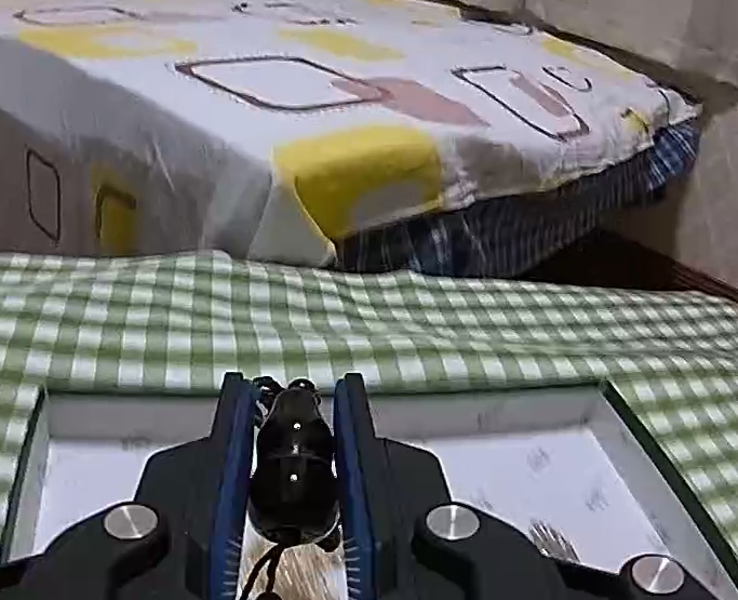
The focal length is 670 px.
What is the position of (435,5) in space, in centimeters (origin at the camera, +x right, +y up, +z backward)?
(21.2, 85.4, -181.9)

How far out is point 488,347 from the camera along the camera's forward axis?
1.518 feet

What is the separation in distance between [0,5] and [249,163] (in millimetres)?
962

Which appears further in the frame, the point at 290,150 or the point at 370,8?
the point at 370,8

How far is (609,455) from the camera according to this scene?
0.388 meters

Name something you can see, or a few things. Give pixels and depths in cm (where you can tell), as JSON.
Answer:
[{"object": "bed", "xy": [253, 85], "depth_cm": 73.3}, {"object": "black bead bracelet", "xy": [293, 469]}, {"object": "white tray", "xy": [523, 431], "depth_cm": 39.9}]

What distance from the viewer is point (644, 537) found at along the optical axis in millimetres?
336

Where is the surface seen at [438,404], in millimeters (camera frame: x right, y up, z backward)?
(40, -59, -374)

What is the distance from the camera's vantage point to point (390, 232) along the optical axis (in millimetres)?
673

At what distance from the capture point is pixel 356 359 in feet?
1.389

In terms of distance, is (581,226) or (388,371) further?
(581,226)

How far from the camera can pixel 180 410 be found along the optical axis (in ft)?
1.091

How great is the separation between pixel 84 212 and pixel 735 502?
712 millimetres

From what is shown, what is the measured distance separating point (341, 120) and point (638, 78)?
1158mm

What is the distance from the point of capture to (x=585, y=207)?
1.170 meters

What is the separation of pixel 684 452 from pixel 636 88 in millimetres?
1251

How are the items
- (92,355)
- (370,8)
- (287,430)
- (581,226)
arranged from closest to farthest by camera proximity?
1. (287,430)
2. (92,355)
3. (581,226)
4. (370,8)

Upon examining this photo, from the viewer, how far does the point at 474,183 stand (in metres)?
0.779
